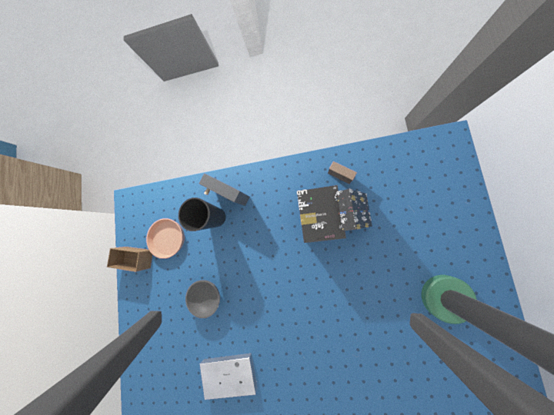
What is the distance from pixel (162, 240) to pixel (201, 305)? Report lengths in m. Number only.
0.197

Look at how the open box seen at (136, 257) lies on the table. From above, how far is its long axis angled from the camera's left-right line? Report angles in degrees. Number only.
5

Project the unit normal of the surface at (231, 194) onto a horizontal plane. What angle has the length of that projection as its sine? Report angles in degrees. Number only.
1

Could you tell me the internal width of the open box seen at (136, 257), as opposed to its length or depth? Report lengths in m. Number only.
0.044

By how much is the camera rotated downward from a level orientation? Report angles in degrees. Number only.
79

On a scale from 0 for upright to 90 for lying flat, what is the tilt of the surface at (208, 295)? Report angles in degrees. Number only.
90

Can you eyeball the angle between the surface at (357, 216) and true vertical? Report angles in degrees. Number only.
32

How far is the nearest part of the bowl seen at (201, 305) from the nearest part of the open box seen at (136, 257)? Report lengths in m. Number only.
0.133

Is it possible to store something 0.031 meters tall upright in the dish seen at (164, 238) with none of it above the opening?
no

